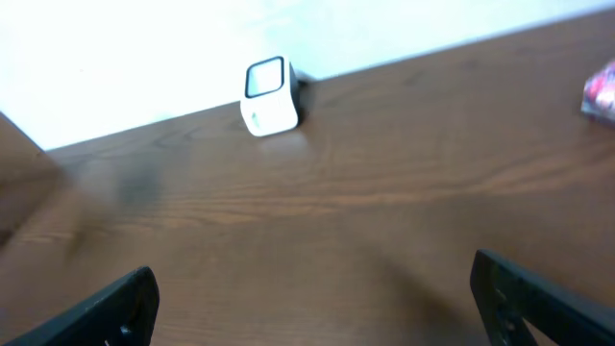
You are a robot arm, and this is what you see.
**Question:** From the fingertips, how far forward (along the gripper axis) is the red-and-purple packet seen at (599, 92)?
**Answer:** 22.5 centimetres along the approach axis.

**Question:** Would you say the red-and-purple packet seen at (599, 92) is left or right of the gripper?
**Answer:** Going by the photo, right.

